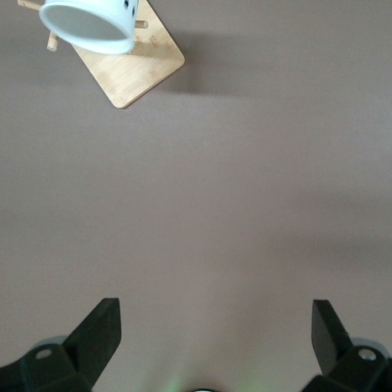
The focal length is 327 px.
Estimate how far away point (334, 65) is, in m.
0.60
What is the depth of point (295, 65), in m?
0.60
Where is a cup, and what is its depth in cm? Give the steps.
Location: (92, 17)
Endpoints: (42, 22), (135, 22)
Apparent size = 135 − 42 = 93 px
Physical size ≈ 9.6 cm
Depth = focal length × physical size ÷ apparent size = 327 × 9.6 ÷ 93 = 33.8 cm
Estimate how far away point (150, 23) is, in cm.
59.1
